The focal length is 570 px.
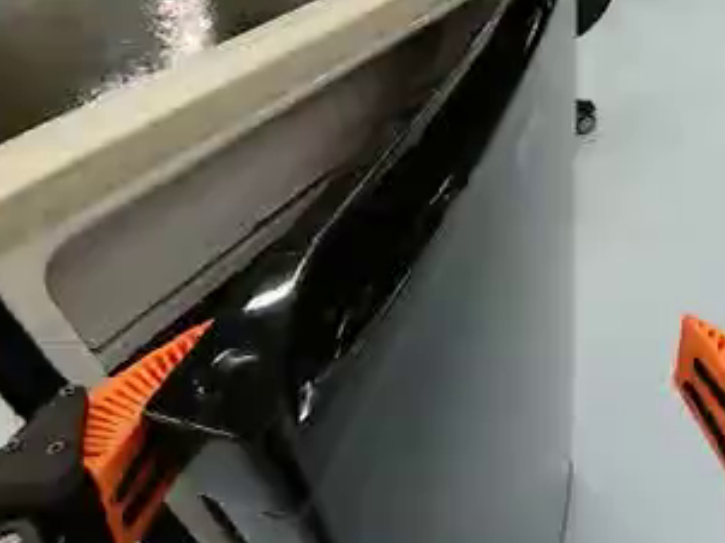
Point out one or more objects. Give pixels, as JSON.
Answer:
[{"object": "door", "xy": [466, 450]}]

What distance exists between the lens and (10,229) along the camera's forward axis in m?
0.233

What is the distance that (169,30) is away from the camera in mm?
352

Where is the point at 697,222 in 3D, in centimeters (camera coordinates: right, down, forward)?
(78.7, -11.1, 124.6)

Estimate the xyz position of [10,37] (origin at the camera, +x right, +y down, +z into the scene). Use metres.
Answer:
(-0.226, -0.153, 0.395)

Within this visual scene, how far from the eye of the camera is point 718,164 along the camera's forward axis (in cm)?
139.3

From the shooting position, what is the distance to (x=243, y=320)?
0.158 metres

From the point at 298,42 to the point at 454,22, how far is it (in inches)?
5.62

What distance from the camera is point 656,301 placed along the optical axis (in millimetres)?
1104

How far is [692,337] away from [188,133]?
0.731 ft

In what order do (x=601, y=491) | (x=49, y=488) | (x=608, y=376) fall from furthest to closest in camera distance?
(x=608, y=376) > (x=601, y=491) > (x=49, y=488)

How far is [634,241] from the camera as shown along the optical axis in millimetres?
1242

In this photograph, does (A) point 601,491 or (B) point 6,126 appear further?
(A) point 601,491

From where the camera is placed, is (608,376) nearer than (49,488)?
No

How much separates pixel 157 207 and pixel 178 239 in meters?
0.028

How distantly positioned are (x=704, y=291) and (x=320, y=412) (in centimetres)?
117.4

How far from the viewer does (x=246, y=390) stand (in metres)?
0.145

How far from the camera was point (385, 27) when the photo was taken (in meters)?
0.339
